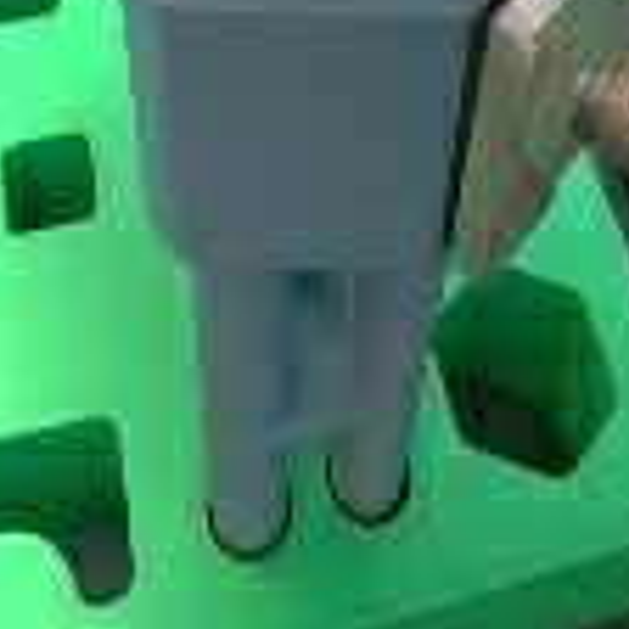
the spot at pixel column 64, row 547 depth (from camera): 10 inches
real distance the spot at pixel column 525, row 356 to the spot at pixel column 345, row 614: 4 inches
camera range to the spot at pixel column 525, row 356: 11 inches
